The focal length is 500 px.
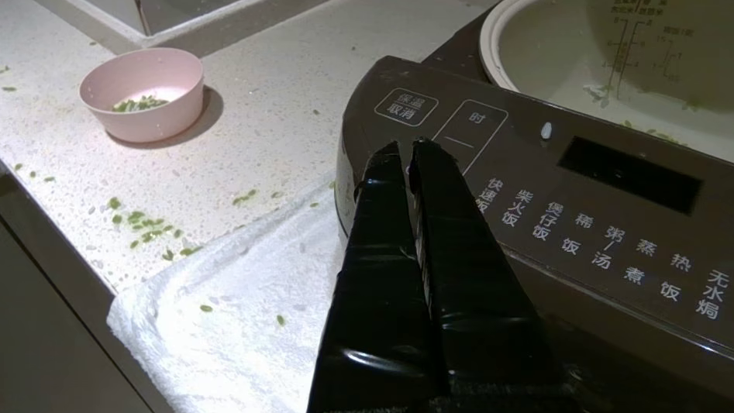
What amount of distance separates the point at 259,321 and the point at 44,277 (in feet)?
1.493

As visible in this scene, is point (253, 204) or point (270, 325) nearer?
point (270, 325)

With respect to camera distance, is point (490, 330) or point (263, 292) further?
point (263, 292)

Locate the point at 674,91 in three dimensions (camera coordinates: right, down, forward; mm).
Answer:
(247, -93, 387)

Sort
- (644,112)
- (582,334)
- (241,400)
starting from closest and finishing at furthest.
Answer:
1. (582,334)
2. (241,400)
3. (644,112)

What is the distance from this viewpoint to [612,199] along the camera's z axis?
16.1 cm

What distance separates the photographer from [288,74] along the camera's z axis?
583mm

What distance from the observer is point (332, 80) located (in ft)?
1.880

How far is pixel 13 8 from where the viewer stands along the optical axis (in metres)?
0.719

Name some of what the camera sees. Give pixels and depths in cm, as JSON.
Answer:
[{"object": "rice cooker", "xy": [613, 208], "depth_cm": 15.9}, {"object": "pot", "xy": [690, 78], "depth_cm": 37.7}]

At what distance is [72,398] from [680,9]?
3.042 ft

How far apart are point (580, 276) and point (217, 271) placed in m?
0.294

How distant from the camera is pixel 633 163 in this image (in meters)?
0.169

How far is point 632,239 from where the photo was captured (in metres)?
0.151

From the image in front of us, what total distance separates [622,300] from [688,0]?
12.30 inches

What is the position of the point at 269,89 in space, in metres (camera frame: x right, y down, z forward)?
(-0.112, -0.134, 0.563)

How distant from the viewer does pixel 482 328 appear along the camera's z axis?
7.7cm

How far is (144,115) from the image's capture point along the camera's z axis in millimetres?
463
